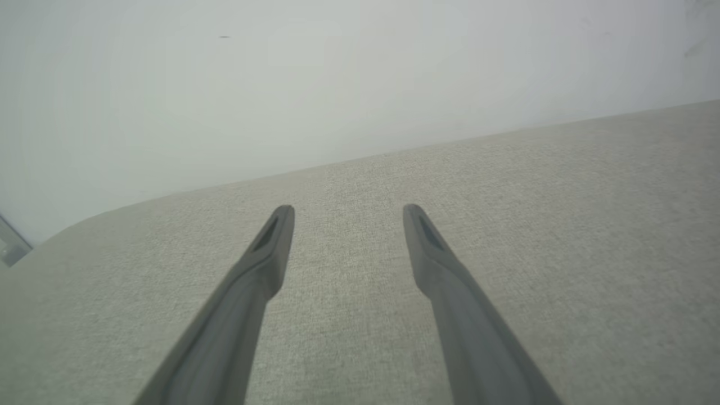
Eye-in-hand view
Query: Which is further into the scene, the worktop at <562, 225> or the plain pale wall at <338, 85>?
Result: the plain pale wall
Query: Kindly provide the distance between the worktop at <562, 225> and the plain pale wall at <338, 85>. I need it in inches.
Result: about 15.6 in
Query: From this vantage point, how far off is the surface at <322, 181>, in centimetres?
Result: about 30.4 cm
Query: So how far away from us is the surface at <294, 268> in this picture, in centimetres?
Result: about 19.2 cm
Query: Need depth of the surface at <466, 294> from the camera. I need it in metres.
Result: about 0.066 m
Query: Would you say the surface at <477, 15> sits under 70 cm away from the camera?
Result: yes
